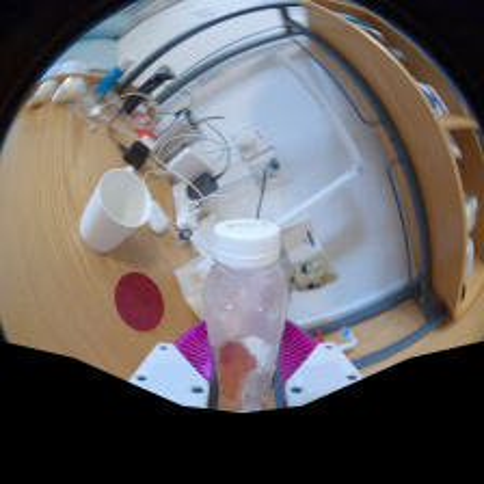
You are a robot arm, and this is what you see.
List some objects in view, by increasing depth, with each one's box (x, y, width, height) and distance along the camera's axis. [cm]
1. white mug: [80, 166, 71, 87], 21.4 cm
2. dark red round coaster: [115, 272, 49, 59], 22.8 cm
3. black power adapter: [123, 140, 28, 31], 28.0 cm
4. white computer mouse: [149, 201, 20, 32], 30.4 cm
5. white power strip: [173, 182, 28, 47], 36.3 cm
6. black power adapter: [188, 173, 30, 28], 37.3 cm

